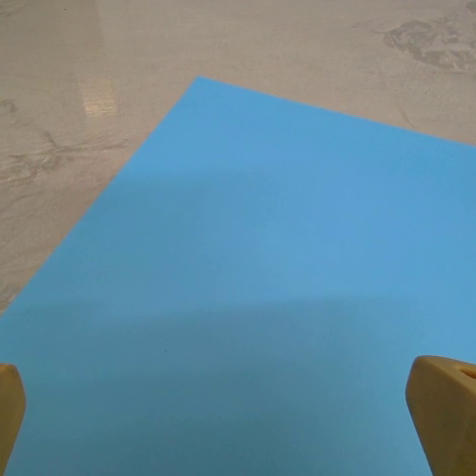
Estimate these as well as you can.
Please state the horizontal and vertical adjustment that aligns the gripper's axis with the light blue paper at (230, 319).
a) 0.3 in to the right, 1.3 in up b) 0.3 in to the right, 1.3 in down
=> b
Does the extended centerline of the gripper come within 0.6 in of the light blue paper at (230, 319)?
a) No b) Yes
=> a
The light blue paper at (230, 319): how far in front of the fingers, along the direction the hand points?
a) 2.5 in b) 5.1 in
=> a
